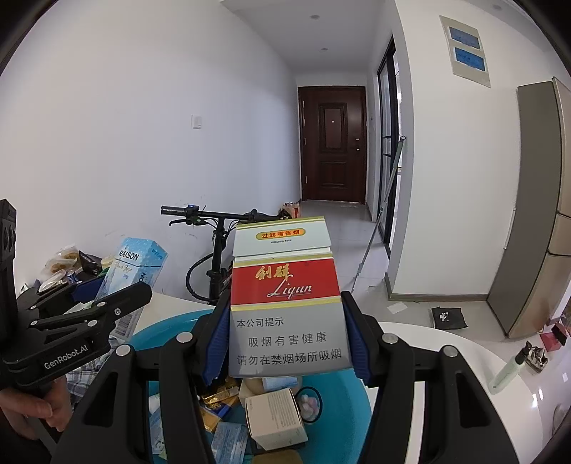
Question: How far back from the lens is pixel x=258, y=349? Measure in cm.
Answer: Pixel x=258, y=349 sits about 9.1 cm away.

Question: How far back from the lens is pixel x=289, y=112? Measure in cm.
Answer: Pixel x=289, y=112 sits about 292.7 cm away.

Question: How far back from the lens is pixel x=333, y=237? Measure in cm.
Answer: Pixel x=333, y=237 sits about 260.7 cm away.

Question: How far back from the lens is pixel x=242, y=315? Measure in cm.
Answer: Pixel x=242, y=315 sits about 10.0 cm away.

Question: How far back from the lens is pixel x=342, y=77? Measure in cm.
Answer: Pixel x=342, y=77 sits about 297.5 cm away.

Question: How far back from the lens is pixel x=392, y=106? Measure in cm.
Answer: Pixel x=392, y=106 sits about 174.6 cm away.

